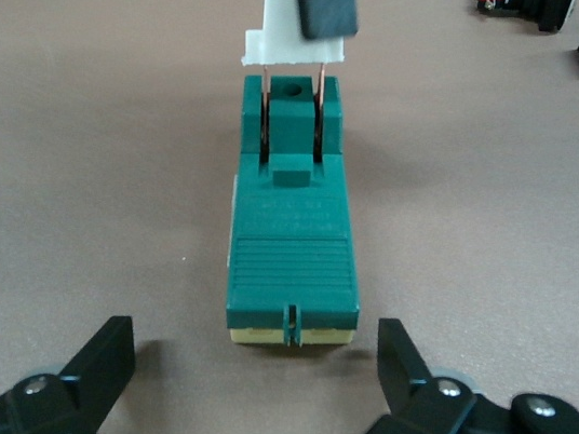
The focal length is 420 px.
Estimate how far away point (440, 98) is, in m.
0.249
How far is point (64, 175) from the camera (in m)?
0.206
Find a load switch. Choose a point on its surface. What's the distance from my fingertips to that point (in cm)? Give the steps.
Where the fingertips would meet: at (255, 342), depth ≈ 16.4 cm
Load switch: at (288, 234), depth ≈ 14.8 cm
Ahead = object depth - fingertip depth = 14.8 - 16.4 = -1.6 cm
Right of the fingertips ≈ 1.3 cm
Down from the fingertips ≈ -4.4 cm
Total distance = √(ahead² + right² + down²) = √((-1.6)² + 1.3² + (-4.4)²) = 4.9 cm
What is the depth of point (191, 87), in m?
0.253
